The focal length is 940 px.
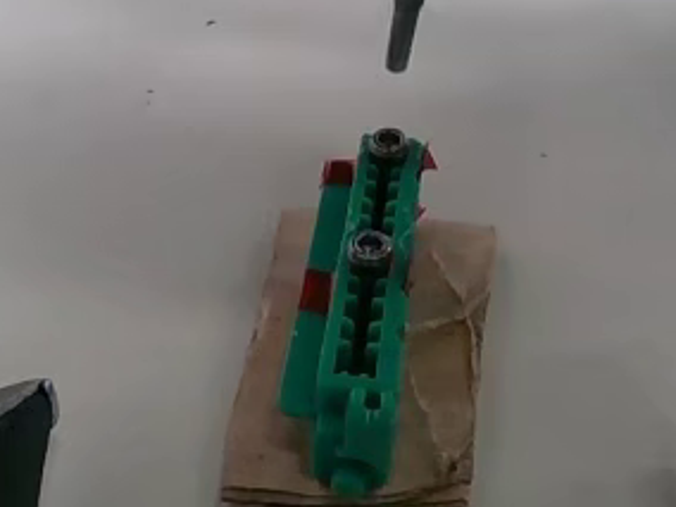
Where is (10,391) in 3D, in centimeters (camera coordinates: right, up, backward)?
(-3.3, -1.4, -9.2)

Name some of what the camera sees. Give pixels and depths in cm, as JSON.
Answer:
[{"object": "green block", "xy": [365, 320], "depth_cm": 10.3}]

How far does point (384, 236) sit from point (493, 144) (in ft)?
0.159

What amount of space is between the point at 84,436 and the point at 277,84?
74 mm

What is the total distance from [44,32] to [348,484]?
0.375 feet

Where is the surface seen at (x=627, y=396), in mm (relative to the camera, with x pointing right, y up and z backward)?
(34, -17, -110)

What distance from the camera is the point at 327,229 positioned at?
0.378 feet

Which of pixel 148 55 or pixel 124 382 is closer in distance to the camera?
pixel 124 382

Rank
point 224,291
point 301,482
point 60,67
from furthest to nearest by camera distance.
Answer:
point 60,67 → point 224,291 → point 301,482

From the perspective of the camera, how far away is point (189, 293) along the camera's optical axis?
12.2cm

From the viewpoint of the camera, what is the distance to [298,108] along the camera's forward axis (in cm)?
15.3

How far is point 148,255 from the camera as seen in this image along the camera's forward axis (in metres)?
0.127

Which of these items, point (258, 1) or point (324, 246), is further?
point (258, 1)

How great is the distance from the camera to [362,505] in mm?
96

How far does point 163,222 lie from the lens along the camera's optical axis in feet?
0.433

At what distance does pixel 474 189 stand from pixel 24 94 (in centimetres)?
7.6

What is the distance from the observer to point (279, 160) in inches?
5.61

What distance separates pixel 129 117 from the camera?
151 mm
